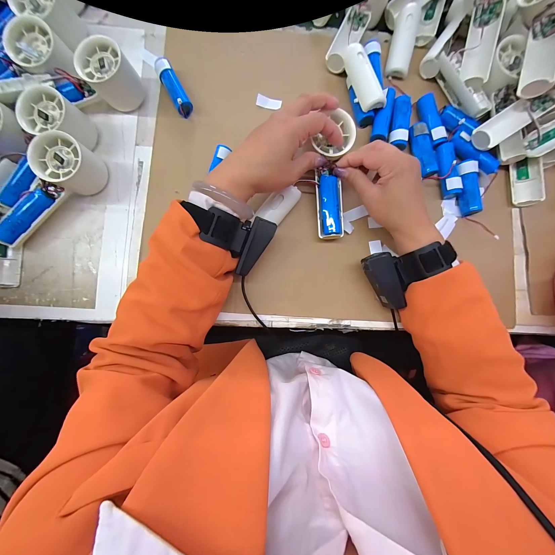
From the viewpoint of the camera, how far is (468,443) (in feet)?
0.666

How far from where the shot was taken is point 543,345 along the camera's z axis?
46.0 centimetres

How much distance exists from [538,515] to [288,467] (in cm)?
16.5

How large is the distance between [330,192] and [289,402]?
244mm

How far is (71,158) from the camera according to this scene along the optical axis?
0.279 meters

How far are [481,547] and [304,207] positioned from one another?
12.50 inches

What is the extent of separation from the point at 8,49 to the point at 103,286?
0.293 metres

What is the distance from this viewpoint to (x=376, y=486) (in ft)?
0.611

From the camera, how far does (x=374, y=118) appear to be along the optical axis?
0.334 meters

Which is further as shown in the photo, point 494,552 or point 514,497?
point 514,497

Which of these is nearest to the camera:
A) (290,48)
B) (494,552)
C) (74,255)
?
(494,552)

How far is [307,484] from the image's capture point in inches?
7.39

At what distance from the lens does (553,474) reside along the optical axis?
0.633 feet

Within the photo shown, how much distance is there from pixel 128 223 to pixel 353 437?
36.1 centimetres

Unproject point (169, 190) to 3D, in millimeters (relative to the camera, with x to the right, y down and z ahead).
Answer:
(-147, -118, 330)

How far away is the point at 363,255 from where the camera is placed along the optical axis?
0.327 meters

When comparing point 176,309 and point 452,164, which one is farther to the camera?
point 452,164

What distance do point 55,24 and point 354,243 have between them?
0.455m

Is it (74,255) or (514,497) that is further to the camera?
(74,255)

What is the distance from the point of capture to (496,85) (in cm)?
31.7

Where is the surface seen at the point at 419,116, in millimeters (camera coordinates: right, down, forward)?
(205, -232, 349)

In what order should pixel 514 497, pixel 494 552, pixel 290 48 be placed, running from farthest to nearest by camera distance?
pixel 290 48 → pixel 514 497 → pixel 494 552

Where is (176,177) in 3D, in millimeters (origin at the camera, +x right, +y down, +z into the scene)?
(-138, -137, 332)
